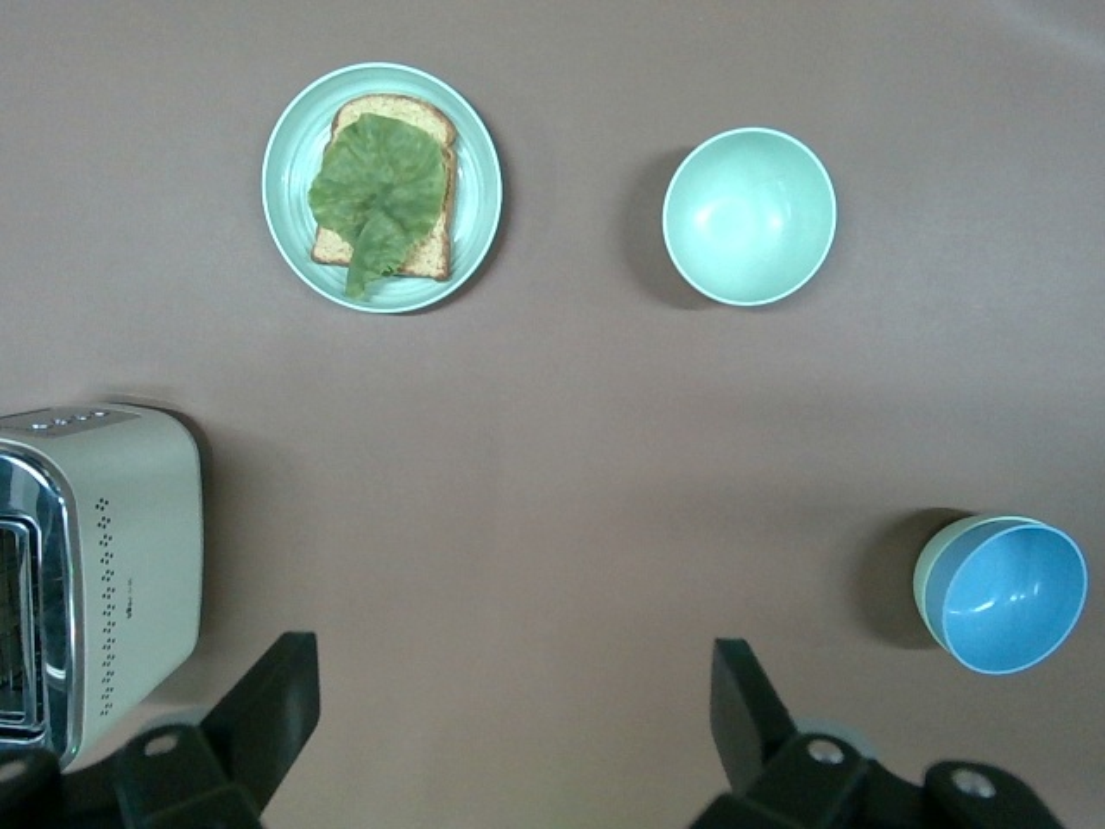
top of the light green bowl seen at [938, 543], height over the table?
About 1.7 inches.
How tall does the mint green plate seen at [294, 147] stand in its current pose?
About 0.8 inches.
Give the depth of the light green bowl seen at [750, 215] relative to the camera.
About 22.0 inches.
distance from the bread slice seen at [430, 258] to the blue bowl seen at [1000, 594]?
About 22.9 inches.
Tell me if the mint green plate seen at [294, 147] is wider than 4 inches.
Yes.
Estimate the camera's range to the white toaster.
About 18.4 inches.
